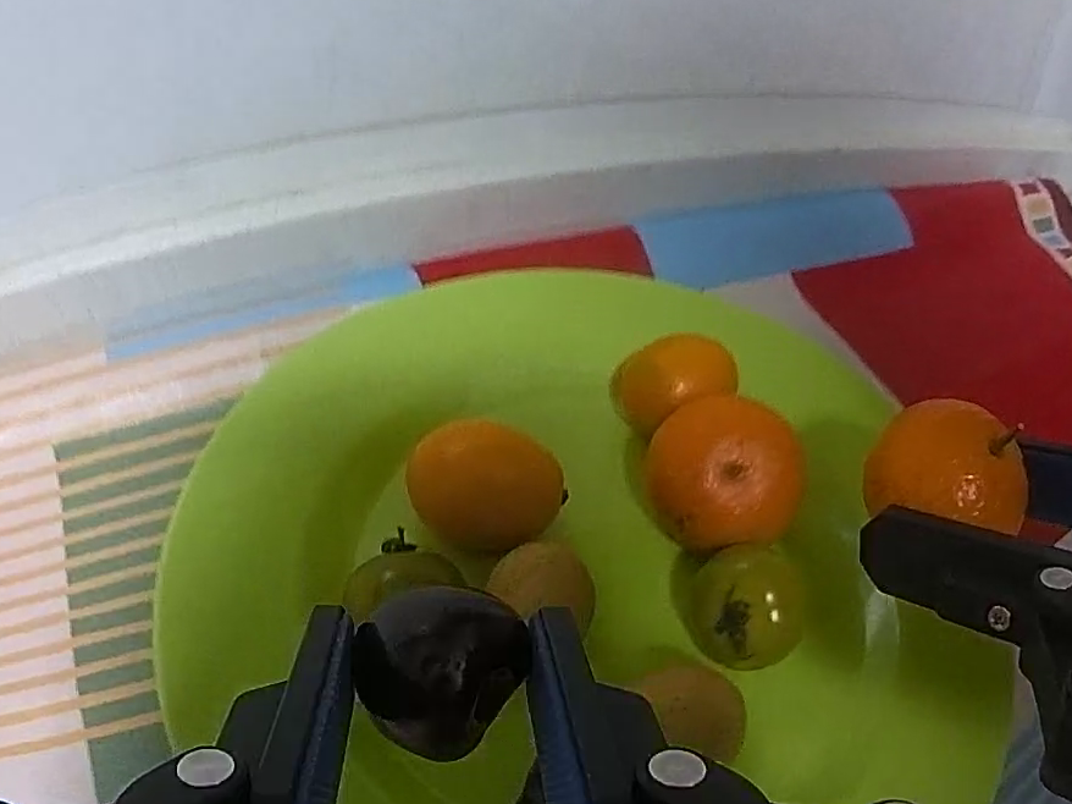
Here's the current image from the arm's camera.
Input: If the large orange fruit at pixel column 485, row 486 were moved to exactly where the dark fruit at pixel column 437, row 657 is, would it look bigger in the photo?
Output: Yes.
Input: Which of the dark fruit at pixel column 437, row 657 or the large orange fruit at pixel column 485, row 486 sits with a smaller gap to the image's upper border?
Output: The large orange fruit.
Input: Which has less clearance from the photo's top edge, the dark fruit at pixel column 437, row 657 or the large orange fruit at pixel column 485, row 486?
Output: The large orange fruit.
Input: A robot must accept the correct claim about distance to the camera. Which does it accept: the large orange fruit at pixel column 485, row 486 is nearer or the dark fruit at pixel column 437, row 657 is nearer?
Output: The dark fruit is nearer.
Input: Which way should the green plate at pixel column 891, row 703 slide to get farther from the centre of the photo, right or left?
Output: Right.
